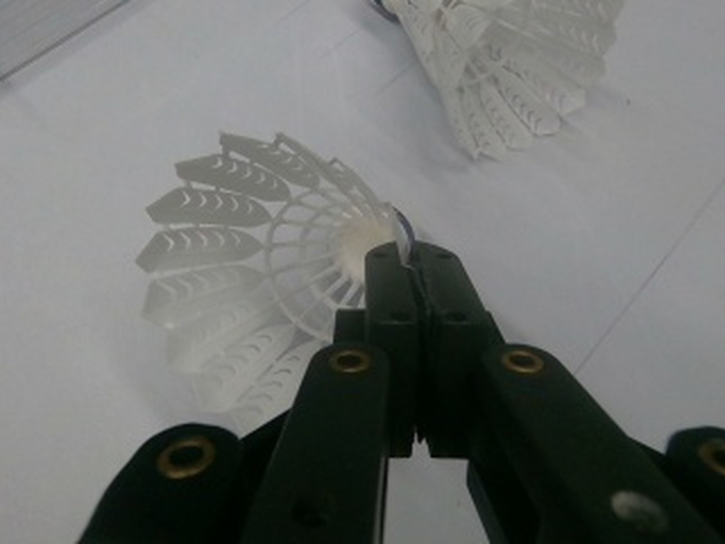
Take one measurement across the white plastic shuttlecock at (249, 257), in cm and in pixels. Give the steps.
True size ≈ 7.4 cm
Endpoints: (173, 362), (322, 159)
Apparent size = sqrt((322 - 173)^2 + (362 - 159)^2) = 252 px
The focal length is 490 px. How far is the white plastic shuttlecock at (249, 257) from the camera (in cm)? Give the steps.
Distance from the camera = focal length * true size / apparent size = 490 * 7.4 / 252 = 14.4 cm
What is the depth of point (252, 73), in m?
0.201
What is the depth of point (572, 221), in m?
0.169
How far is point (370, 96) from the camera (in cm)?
19.4
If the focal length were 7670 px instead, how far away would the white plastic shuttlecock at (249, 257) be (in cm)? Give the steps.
Distance from the camera = focal length * true size / apparent size = 7670 * 7.4 / 252 = 225.2 cm
